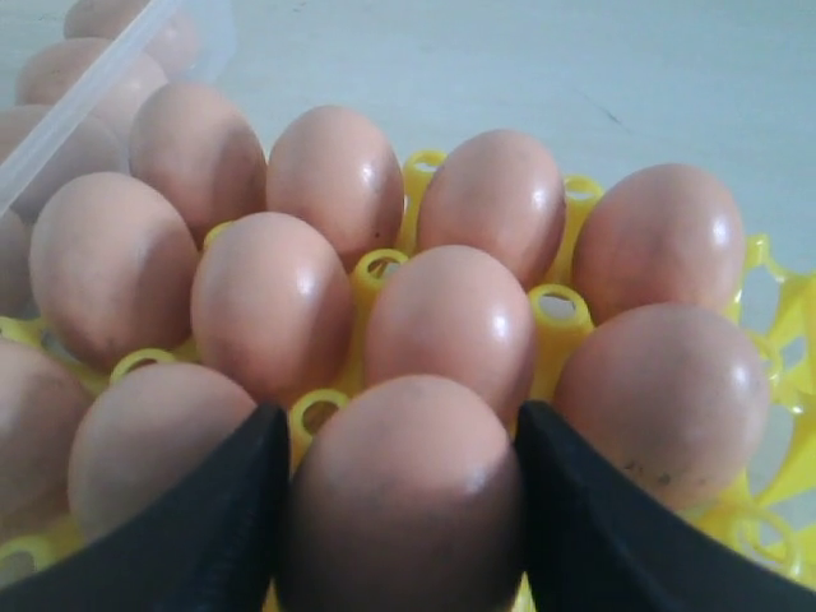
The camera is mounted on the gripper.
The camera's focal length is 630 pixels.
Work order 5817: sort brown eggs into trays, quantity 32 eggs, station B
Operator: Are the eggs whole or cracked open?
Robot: The eggs look whole.
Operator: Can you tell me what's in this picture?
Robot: Brown eggs sit in a yellow plastic tray on a pale surface, with one egg between two dark gripper fingers and more eggs behind a clear plastic edge at the upper left.
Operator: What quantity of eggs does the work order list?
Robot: The work order lists 32 eggs.
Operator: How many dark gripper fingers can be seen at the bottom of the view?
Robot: Two dark gripper fingers can be seen.
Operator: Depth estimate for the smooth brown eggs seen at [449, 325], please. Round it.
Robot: approximately 13 cm
